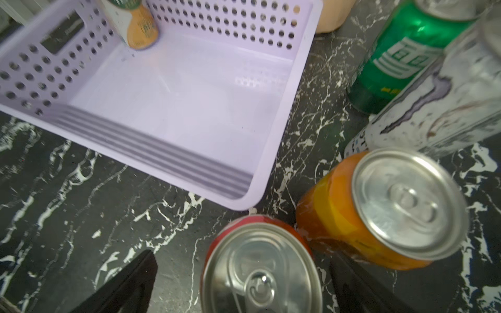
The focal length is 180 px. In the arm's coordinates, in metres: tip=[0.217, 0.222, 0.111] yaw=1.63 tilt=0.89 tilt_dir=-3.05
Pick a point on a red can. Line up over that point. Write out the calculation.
Red can: at (260, 271)
Spot straight below the gripper: (244, 258)
Error right in the picture ≈ 0.008 m
Error up in the picture ≈ -0.004 m
Picture right, in the arm's axes = (cos(yaw), sin(yaw)) = (cos(1.63), sin(1.63)) = (-0.059, 0.998)
Picture up, in the arm's axes = (-sin(yaw), cos(yaw)) = (-0.998, -0.059)
Move = error right · picture right + error up · picture up = 0.008 · (-0.059, 0.998) + (-0.004) · (-0.998, -0.059) = (0.004, 0.008) m
New position = tip + move = (0.217, 0.222) + (0.004, 0.008) = (0.221, 0.230) m
Length of the move = √(0.004² + 0.008²) = 0.009 m
Lined up to begin with (within 0.02 m)? 0.009 < 0.02, so yes
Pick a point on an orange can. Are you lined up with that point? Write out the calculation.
Orange can: at (380, 211)
Spot straight below the gripper: (244, 258)
Error right in the picture ≈ 0.071 m
Error up in the picture ≈ 0.022 m
Picture right, in the arm's axes = (cos(yaw), sin(yaw)) = (cos(1.63), sin(1.63)) = (-0.059, 0.998)
Picture up, in the arm's axes = (-sin(yaw), cos(yaw)) = (-0.998, -0.059)
Move = error right · picture right + error up · picture up = 0.071 · (-0.059, 0.998) + 0.022 · (-0.998, -0.059) = (-0.026, 0.070) m
New position = tip + move = (0.217, 0.222) + (-0.026, 0.070) = (0.191, 0.292) m
Length of the move = √((-0.026)² + 0.070²) = 0.075 m
Lined up (within 0.02 m)? 0.075 ≥ 0.02, so no
